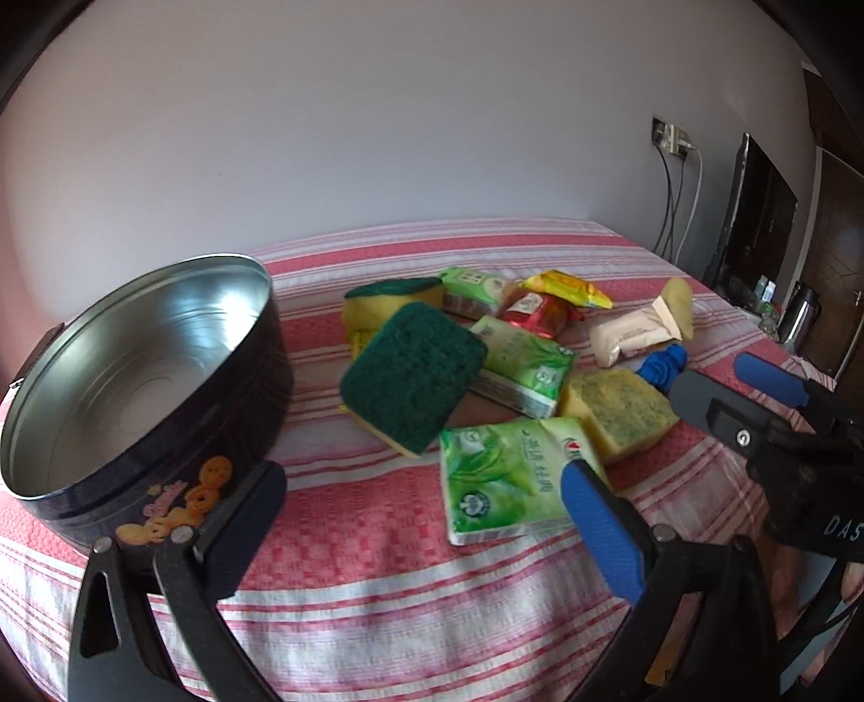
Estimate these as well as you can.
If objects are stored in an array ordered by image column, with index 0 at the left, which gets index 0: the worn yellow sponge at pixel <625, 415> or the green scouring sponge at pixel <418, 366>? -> the green scouring sponge
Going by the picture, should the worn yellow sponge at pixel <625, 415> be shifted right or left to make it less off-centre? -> left
